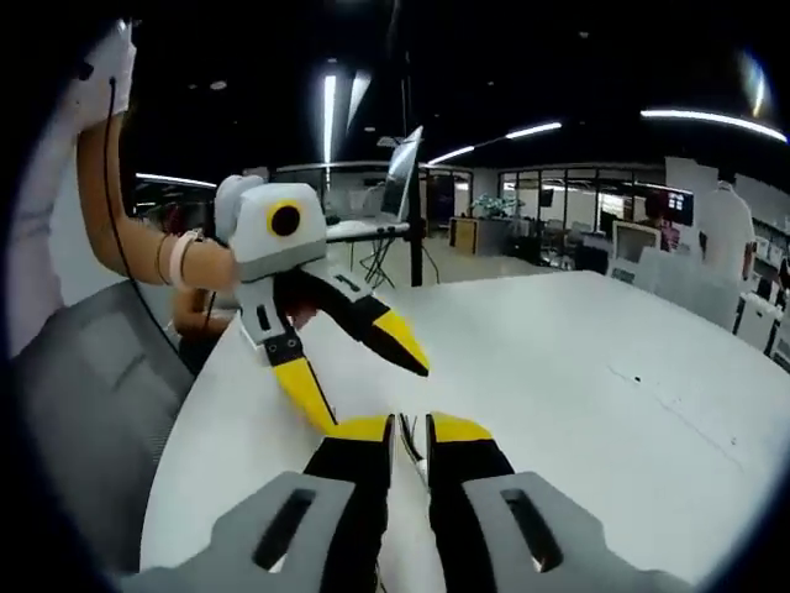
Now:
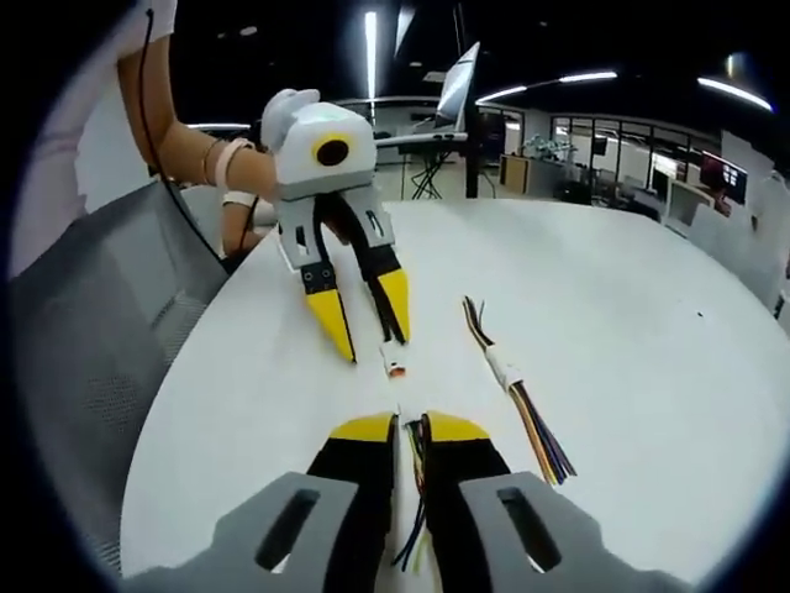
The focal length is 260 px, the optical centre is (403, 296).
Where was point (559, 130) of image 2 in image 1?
[507, 186]
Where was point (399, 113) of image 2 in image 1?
[353, 178]
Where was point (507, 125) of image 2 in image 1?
[457, 186]
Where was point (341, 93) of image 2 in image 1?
[299, 157]
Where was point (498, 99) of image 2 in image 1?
[447, 161]
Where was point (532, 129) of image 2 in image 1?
[480, 187]
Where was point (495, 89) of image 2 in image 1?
[444, 151]
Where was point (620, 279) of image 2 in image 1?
[554, 361]
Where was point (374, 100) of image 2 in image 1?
[330, 165]
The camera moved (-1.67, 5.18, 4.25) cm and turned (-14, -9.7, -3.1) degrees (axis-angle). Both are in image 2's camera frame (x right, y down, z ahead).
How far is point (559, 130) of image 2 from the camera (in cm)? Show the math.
In image 1: (507, 186)
Lens distortion: too large to triangulate
Depth: about 398.3 cm
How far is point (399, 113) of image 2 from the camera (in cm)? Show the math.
In image 1: (353, 178)
Lens distortion: too large to triangulate
Depth: about 455.6 cm
